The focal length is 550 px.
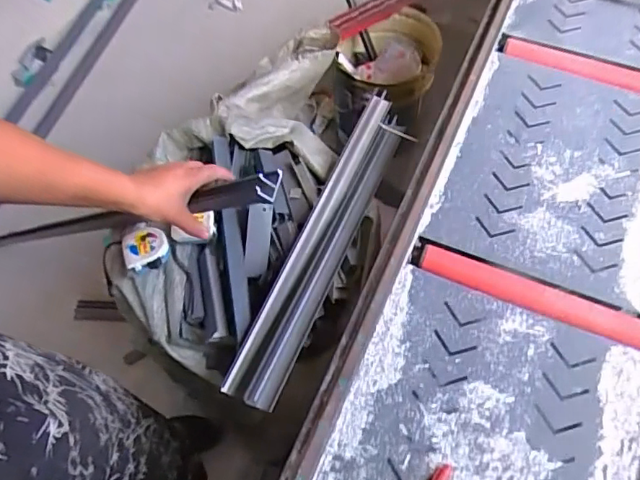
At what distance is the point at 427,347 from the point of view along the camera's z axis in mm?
697

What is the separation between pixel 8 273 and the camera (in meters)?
1.520

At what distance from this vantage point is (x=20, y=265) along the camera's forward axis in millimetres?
1525

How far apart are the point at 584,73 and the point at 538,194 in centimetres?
27.1

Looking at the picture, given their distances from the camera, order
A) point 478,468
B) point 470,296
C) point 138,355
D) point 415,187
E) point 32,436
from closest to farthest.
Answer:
point 32,436 < point 478,468 < point 470,296 < point 415,187 < point 138,355

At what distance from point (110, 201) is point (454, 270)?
0.447 metres

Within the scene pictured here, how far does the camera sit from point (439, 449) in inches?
25.06

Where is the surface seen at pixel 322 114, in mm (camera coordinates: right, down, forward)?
(7, -408, 1805)

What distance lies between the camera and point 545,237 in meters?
0.769

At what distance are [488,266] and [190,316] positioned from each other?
1.415 ft

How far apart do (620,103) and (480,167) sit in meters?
0.273

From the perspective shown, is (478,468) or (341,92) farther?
(341,92)

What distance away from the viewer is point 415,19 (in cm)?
154.5

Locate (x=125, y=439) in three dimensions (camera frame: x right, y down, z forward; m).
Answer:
(-0.260, 0.267, 0.727)

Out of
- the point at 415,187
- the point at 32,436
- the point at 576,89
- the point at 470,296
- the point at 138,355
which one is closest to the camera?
the point at 32,436

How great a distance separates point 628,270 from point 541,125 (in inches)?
10.42

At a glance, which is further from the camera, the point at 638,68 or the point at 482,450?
the point at 638,68

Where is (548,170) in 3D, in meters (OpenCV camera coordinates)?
(0.340, -0.103, 0.828)

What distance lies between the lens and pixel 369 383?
2.219ft

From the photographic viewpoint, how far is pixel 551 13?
98.6cm

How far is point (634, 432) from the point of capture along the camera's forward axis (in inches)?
24.98

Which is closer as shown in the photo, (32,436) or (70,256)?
(32,436)

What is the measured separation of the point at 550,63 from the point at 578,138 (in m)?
0.162
